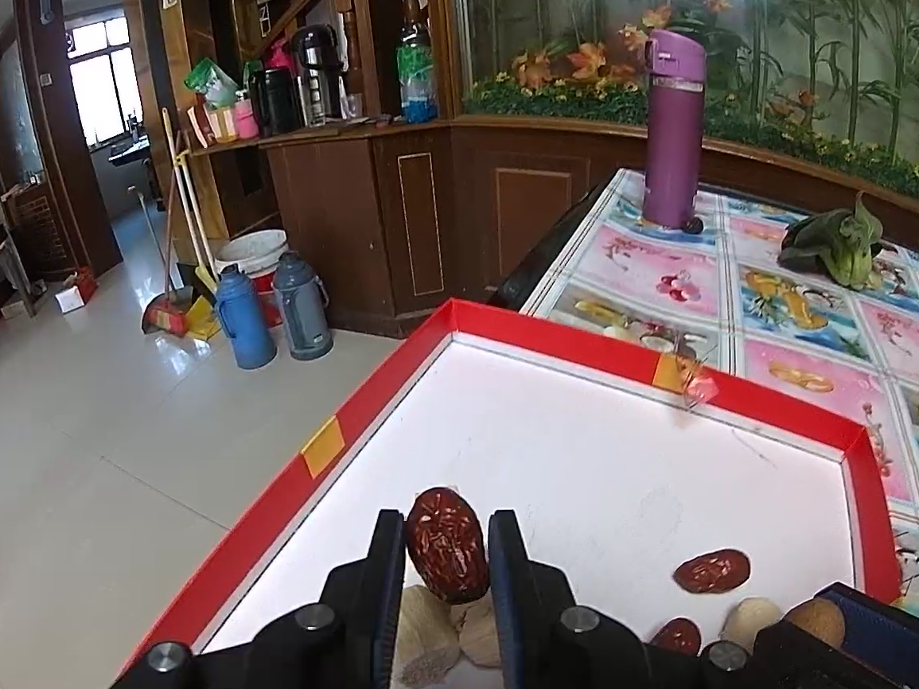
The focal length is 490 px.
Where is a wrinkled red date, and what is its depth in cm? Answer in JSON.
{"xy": [445, 538], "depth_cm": 12.4}
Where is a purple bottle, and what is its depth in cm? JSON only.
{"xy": [675, 60], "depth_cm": 36.0}
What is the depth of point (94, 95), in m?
3.120
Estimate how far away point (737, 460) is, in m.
0.220
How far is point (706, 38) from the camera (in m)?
0.879
